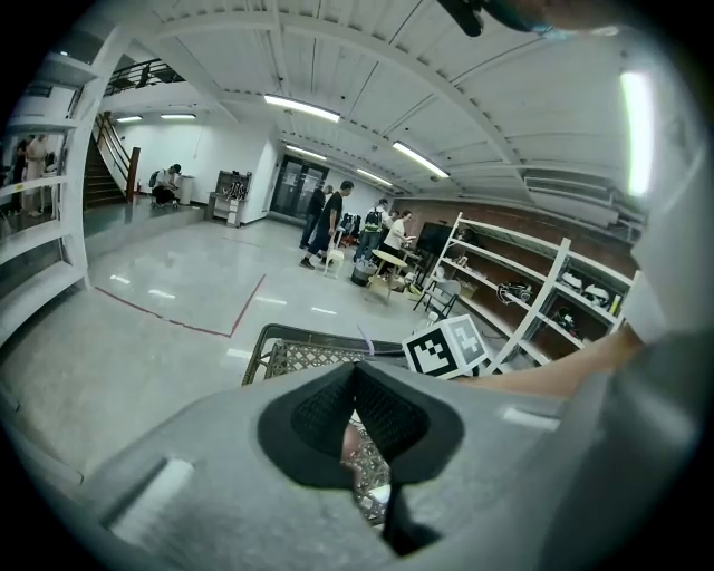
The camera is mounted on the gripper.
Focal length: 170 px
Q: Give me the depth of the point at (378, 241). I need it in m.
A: I'd say 3.838 m.
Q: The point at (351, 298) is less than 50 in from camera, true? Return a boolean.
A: False
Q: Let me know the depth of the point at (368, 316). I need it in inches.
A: Approximately 84.7 in.
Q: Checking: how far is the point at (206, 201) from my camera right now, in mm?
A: It's about 3227 mm away.
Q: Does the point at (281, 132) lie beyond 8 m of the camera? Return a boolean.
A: False
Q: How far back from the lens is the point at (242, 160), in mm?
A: About 3131 mm.
